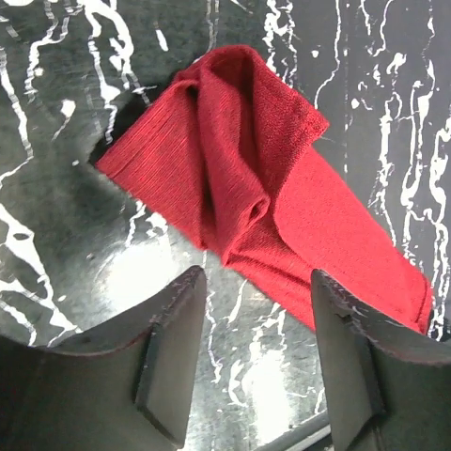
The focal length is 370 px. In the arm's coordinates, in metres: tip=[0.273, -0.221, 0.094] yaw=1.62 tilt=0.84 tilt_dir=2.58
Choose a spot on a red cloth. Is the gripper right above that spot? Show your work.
Red cloth: pixel (219, 157)
Spot straight below the gripper: (199, 243)
Offset right in the image ~ 0.001 m
Offset up in the image ~ 0.047 m
Image right, in the arm's axes = (cos(yaw), sin(yaw)) = (cos(1.62), sin(1.62)) = (-0.049, 0.999)
Image up, in the arm's axes = (-sin(yaw), cos(yaw)) = (-0.999, -0.049)
Move = offset right * image right + offset up * image up = 0.001 * (-0.049, 0.999) + 0.047 * (-0.999, -0.049) = (-0.047, -0.001) m
Target = tip + move = (0.273, -0.221) + (-0.047, -0.001) = (0.226, -0.222) m
Length of the move = sqrt((-0.047)**2 + (-0.001)**2) = 0.047 m
Lined up (within 0.02 m)? 0.047 >= 0.02, so no
